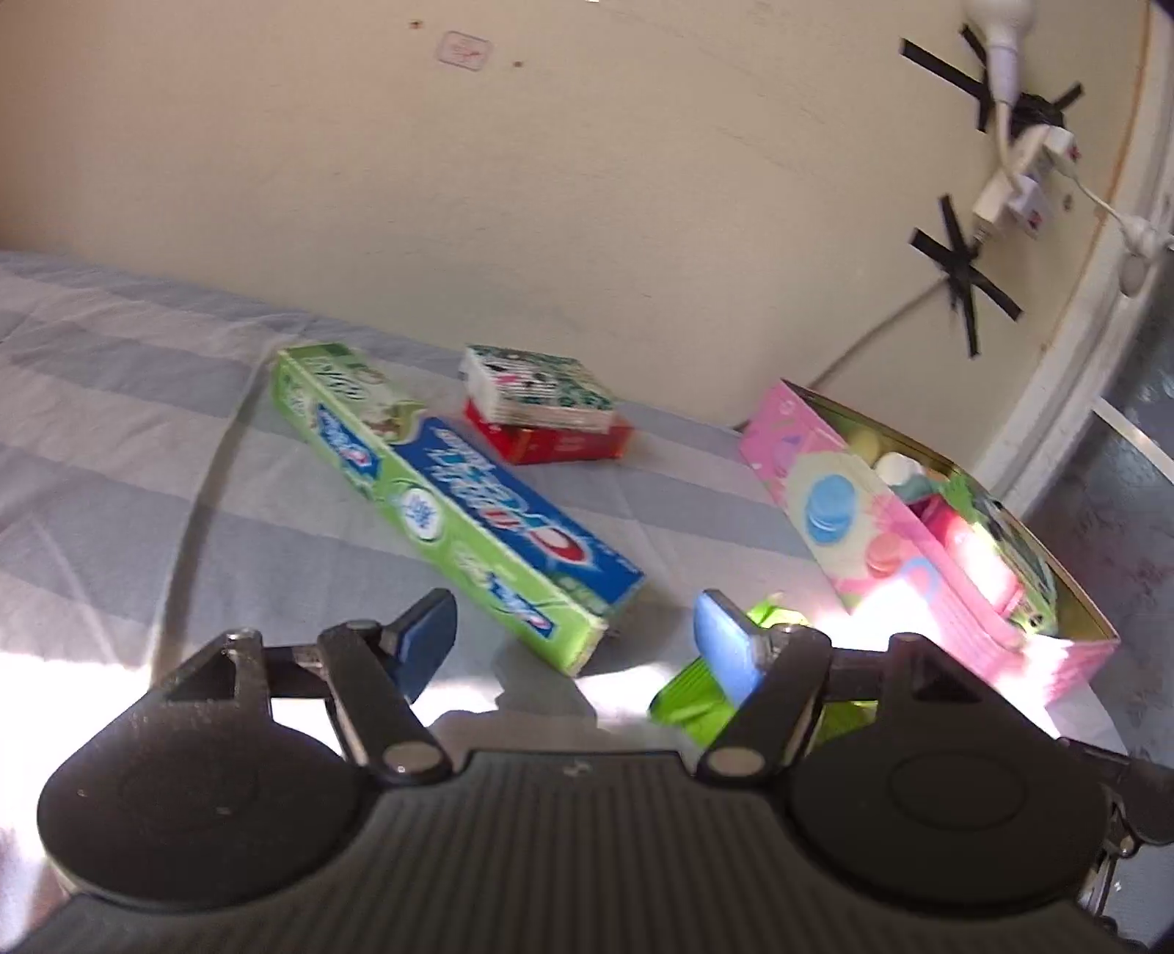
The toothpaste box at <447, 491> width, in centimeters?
4.7
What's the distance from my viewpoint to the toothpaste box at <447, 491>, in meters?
0.200
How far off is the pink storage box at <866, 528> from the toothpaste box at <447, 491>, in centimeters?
25.3
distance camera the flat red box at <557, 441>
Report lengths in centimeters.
30.3
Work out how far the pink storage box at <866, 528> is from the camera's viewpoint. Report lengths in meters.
0.304
